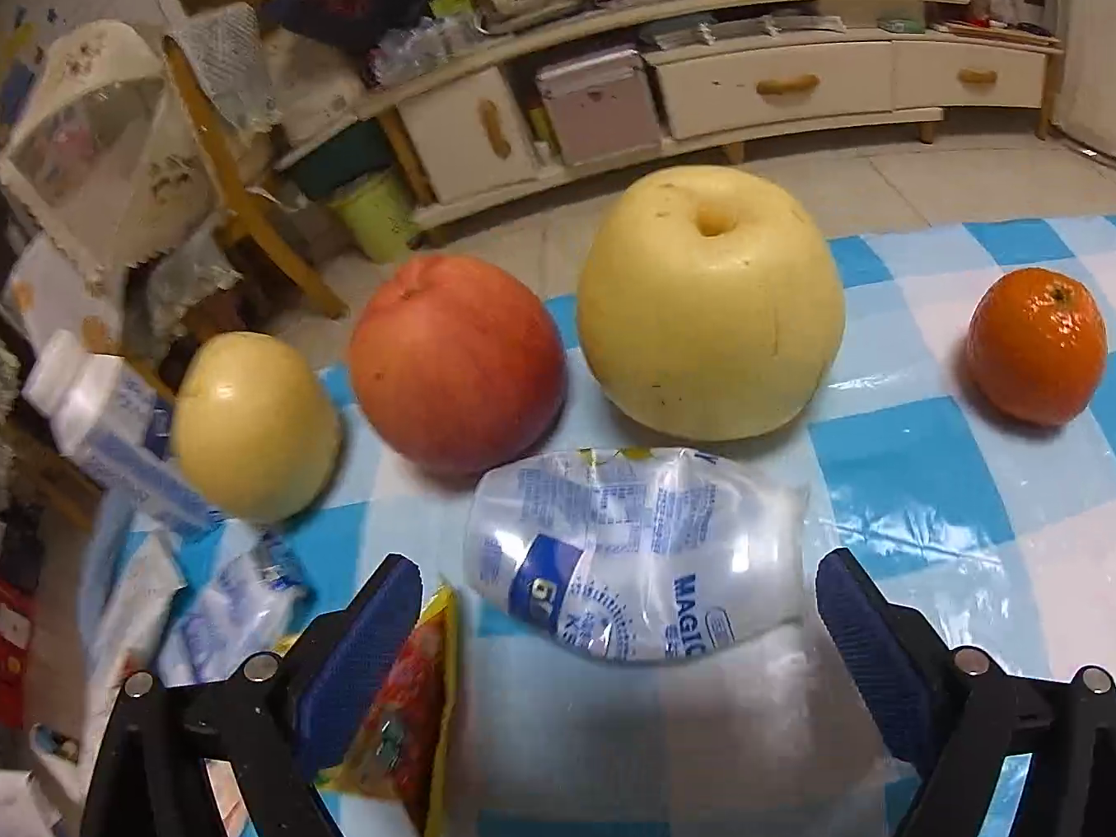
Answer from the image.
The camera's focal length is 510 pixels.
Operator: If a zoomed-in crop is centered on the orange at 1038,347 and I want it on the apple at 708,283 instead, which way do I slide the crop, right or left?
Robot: Left
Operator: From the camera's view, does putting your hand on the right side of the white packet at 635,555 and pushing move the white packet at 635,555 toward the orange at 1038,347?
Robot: No
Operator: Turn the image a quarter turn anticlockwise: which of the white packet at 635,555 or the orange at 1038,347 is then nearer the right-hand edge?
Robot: The white packet
